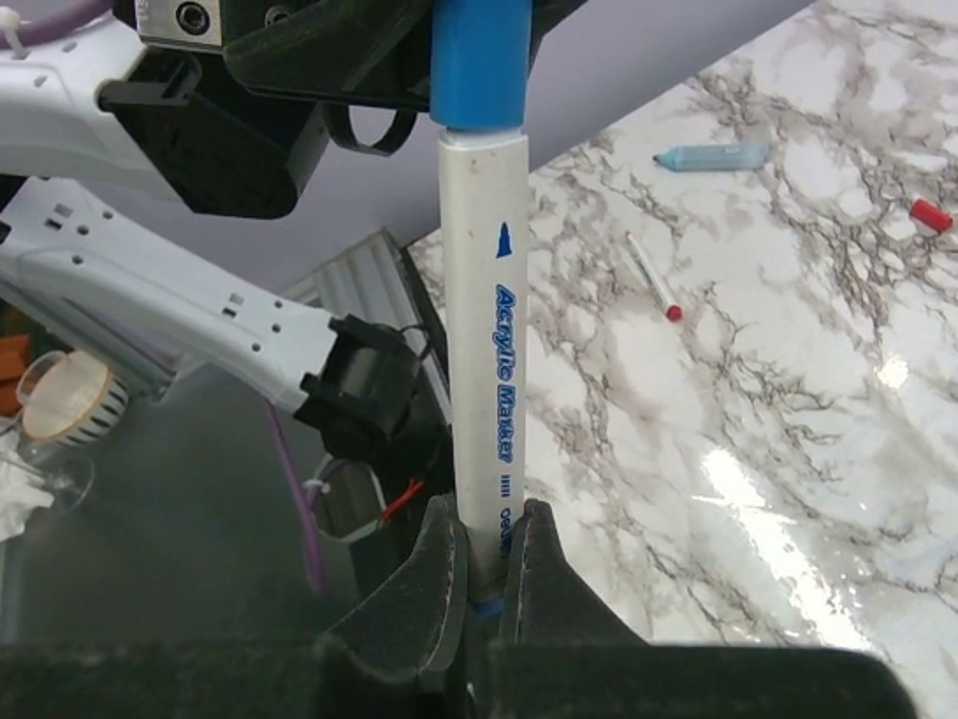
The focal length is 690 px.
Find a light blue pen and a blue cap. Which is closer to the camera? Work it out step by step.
Light blue pen: at (725, 157), depth ~ 62.0 cm
Blue cap: at (482, 36), depth ~ 8.1 cm
Depths: 8.1 < 62.0
Closer to the camera: blue cap
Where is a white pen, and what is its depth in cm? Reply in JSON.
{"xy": [674, 312], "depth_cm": 56.4}
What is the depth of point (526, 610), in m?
0.09
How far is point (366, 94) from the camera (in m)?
0.13
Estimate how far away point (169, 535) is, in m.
0.65
